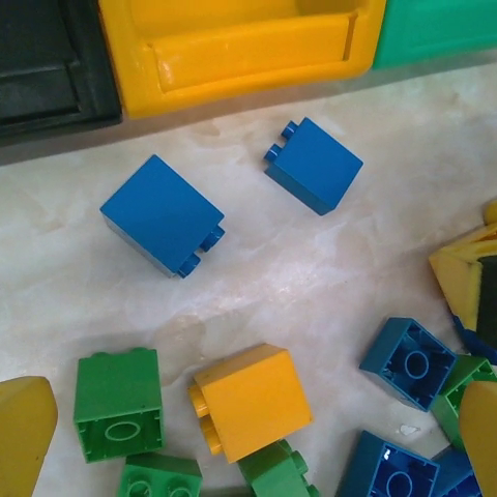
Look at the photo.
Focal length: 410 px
Which sideways direction should the gripper take to line up with the blue lego near column 155, row 211? left
if the green brick near column 151, row 475 stays where it is, does the gripper have to go left to line up with it? yes
Determine whether the green lego near column 119, row 419 must move left or right to become horizontally centred in the image. right
Considering only the vertical axis of the image, is the green lego near column 119, row 419 down or up from the blue lego near column 155, row 211? down
Ignoring horizontal offset, is the green brick near column 151, row 475 down or up from the blue lego near column 155, row 211 in the frame? down
